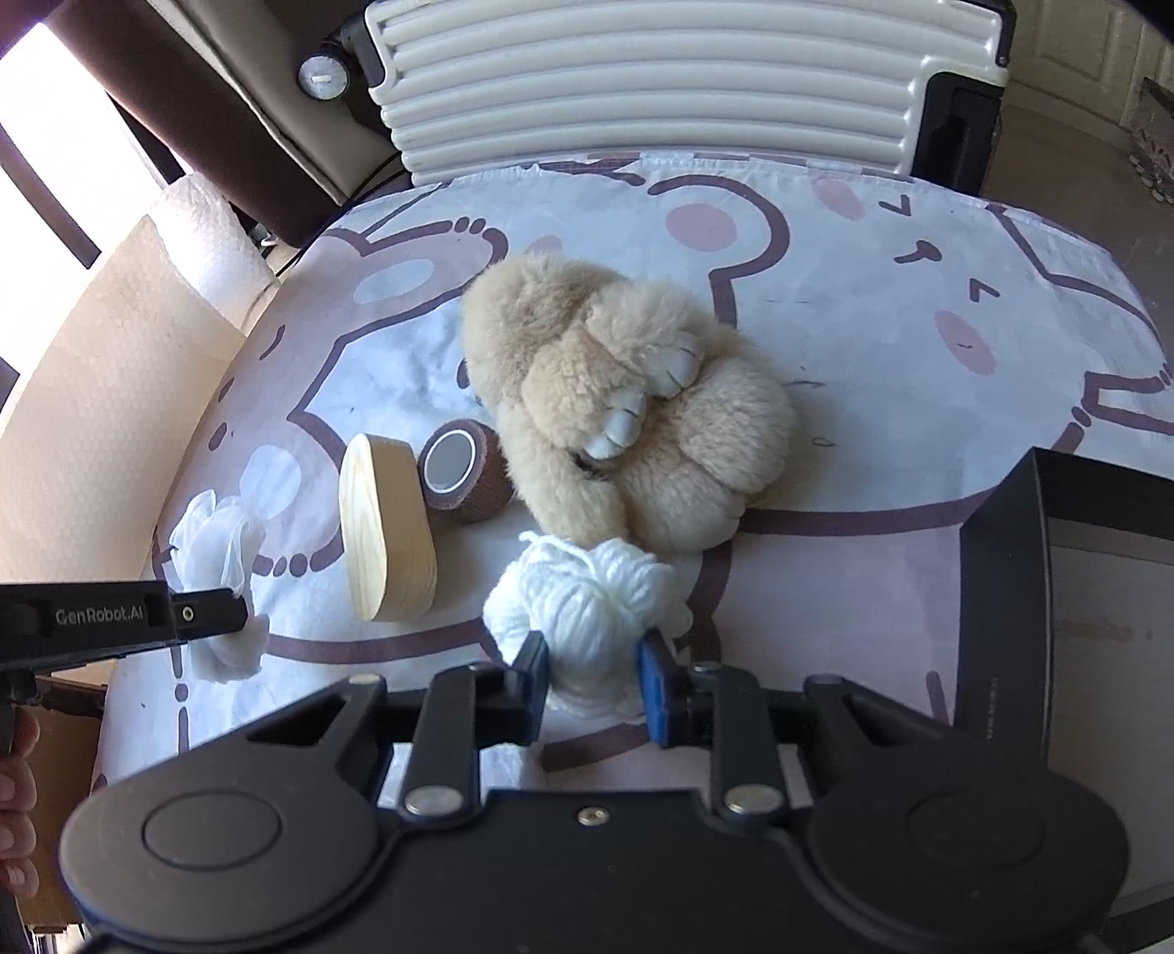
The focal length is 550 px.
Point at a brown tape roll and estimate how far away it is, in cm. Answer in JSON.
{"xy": [462, 465], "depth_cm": 22.8}
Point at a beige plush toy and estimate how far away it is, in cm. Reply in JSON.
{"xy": [642, 425], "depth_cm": 19.3}
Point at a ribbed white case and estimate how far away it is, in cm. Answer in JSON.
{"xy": [486, 84], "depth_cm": 30.7}
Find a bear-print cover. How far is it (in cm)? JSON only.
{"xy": [939, 332], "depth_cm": 24.5}
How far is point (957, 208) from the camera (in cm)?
27.6
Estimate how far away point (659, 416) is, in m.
0.193
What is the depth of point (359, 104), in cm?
34.3
